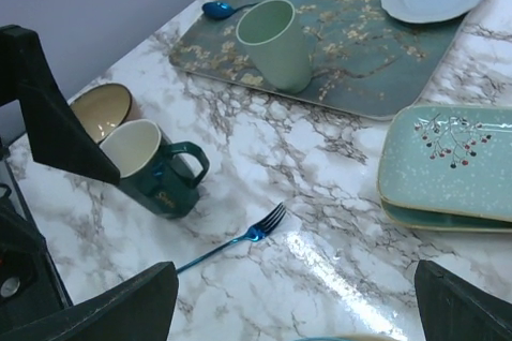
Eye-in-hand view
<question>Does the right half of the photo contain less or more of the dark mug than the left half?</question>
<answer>less</answer>
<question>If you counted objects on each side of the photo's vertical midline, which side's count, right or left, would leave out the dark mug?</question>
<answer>right</answer>
